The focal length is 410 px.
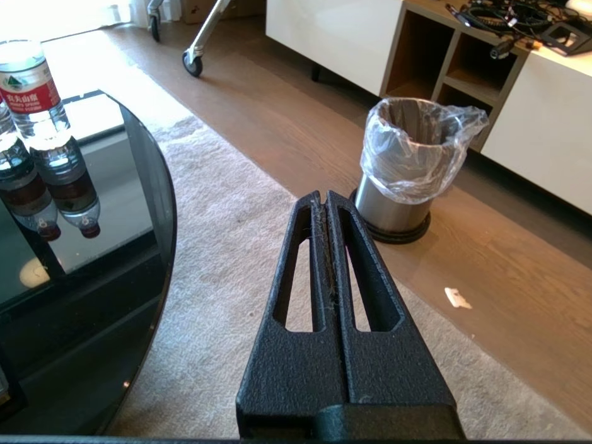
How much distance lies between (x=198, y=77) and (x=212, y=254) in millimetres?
898

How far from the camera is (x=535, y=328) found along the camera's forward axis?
3.106 ft

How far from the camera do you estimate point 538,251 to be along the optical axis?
3.649ft

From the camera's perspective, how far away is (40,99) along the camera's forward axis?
0.495m

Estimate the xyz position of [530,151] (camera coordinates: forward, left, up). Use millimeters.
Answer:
(1099, -613, 183)

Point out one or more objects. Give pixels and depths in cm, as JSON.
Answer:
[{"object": "rug", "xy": [224, 247], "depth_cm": 103.1}]

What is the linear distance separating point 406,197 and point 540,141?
0.446 m

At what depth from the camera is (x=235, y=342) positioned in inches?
33.81

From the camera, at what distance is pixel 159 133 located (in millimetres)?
1336

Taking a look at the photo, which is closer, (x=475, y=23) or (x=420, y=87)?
(x=475, y=23)

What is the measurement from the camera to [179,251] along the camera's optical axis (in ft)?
3.314

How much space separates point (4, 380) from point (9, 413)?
30mm

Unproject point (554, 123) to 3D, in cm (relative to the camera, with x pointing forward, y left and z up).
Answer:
(101.9, -62.6, 23.7)

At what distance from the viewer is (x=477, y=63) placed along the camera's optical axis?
120.2 cm

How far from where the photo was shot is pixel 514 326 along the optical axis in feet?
3.107

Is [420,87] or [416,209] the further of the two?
[420,87]

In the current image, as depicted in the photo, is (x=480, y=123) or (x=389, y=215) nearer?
(x=480, y=123)

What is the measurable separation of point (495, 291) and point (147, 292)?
2.875 feet
